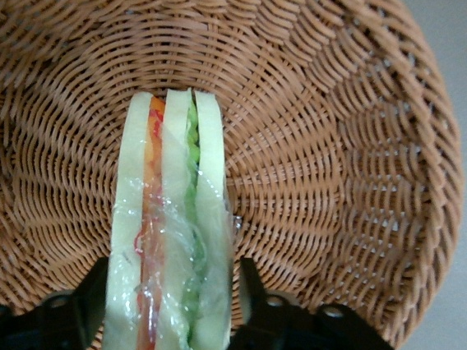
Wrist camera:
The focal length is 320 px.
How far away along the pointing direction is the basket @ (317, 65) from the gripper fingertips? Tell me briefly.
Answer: That'd be 22 mm.
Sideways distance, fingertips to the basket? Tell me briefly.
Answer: My estimate is 71 mm right.
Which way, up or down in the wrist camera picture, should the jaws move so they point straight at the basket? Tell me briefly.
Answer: Direction: up.
